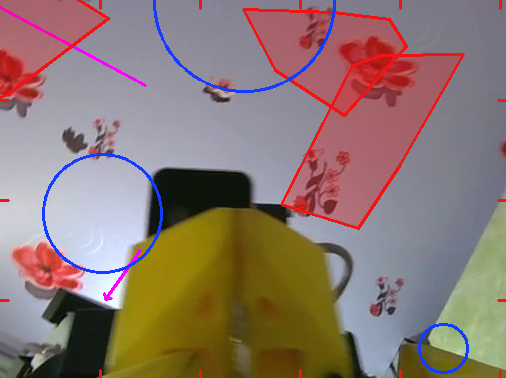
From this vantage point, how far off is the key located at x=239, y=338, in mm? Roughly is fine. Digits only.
90
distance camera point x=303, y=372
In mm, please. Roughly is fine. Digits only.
95
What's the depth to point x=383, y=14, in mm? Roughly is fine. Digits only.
652
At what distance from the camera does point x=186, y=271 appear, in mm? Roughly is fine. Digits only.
90
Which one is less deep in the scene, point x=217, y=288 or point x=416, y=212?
point x=217, y=288
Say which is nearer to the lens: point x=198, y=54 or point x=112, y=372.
point x=112, y=372
